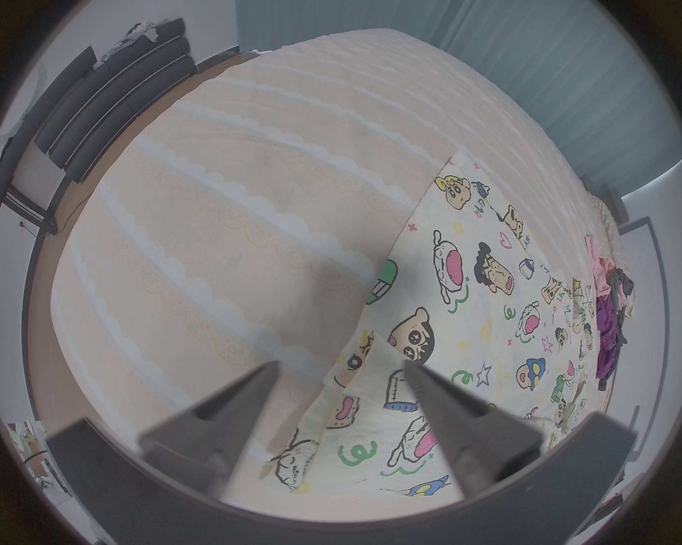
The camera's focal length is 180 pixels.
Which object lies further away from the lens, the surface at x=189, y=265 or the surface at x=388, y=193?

The surface at x=388, y=193

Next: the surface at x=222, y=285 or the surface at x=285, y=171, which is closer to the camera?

The surface at x=222, y=285

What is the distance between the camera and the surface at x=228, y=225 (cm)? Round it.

13 cm

